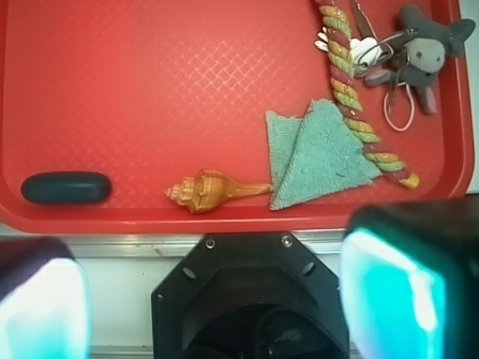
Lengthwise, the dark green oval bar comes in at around 66 millimetres.
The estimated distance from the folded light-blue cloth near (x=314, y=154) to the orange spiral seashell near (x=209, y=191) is 84 millimetres.
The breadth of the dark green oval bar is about 24 millimetres.
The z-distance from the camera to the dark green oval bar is 257 millimetres.
